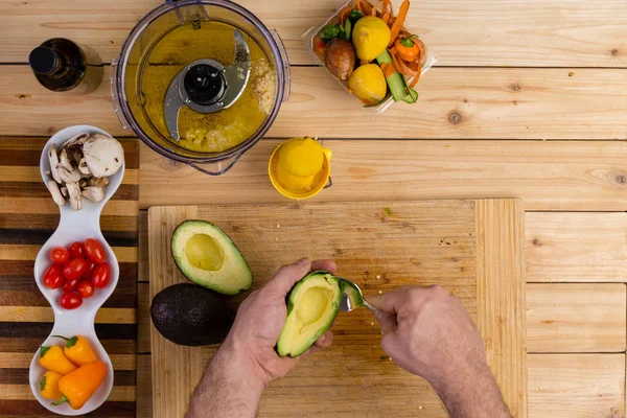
Input: check: width of the white ceramic dish < 6 inches? Reply YES or NO.
Output: YES.
Input: How far into the scene is the dark bottle, counting from the camera?
Output: 39.7 inches.
Input: Let me know the length of the white ceramic dish.
Output: 13.8 inches.
Input: How wide does the dark bottle measure?
Output: 2.4 inches.
Input: Can you tell whether the mini bell pepper at (82,384) is broader than 2 inches? Reply YES or NO.
Output: NO.
Input: the green avocado at (191,316) how wide
Output: 2.8 inches.
